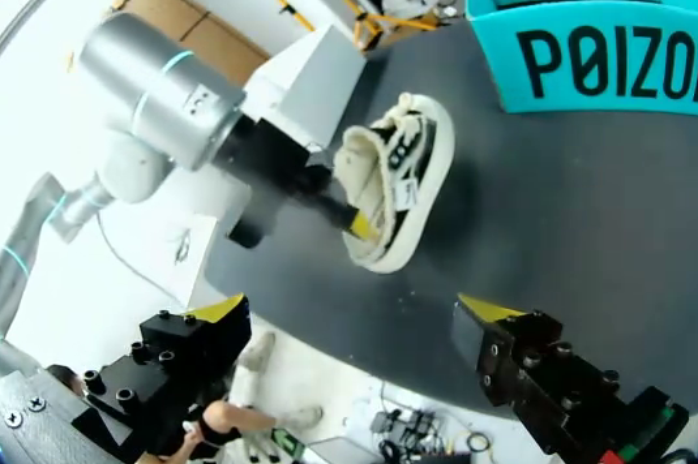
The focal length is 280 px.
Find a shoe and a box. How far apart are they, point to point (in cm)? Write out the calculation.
Shoe: pixel (392, 163), depth ≈ 30.6 cm
Box: pixel (179, 16), depth ≈ 114.5 cm
Gap across the image ≈ 156.3 cm
Depth gap = 114.5 - 30.6 = 83.9 cm
Total distance = √(gap across the image² + depth gap²) = √(156.3² + 83.9²) = 177.4 cm
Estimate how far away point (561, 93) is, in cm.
24.6
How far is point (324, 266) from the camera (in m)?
0.419
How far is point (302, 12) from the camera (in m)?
1.894
